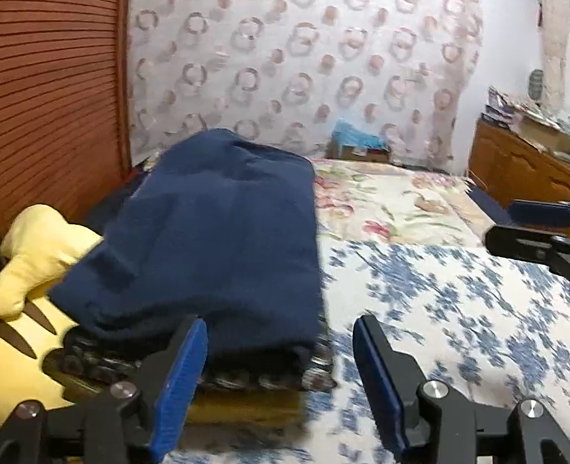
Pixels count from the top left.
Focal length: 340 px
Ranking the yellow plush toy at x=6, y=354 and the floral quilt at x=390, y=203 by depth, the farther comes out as the floral quilt.
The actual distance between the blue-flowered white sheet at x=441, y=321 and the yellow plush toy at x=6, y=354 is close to 0.48 meters.
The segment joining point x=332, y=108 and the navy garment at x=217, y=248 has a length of 1.99 meters.
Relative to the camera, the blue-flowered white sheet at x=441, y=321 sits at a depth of 0.30 meters.
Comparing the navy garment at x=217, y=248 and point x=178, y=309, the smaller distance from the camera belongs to point x=178, y=309.
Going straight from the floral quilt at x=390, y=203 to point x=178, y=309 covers 1.13 meters.
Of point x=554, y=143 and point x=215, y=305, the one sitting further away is point x=554, y=143.
